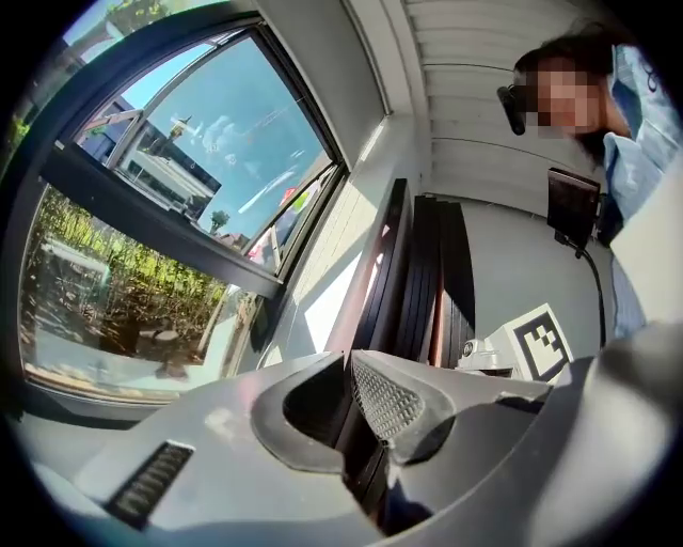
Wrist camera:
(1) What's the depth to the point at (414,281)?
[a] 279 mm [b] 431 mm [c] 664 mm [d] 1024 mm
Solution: [c]
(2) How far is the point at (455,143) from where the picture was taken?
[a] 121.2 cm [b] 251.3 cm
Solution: [a]
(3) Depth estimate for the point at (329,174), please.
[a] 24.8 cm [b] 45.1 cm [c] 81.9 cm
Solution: [c]
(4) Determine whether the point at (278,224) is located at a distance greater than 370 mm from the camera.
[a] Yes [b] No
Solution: [a]
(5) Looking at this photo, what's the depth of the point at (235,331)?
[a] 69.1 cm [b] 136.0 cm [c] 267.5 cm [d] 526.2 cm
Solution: [a]
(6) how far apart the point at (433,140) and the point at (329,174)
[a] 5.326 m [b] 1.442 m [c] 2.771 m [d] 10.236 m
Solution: [b]
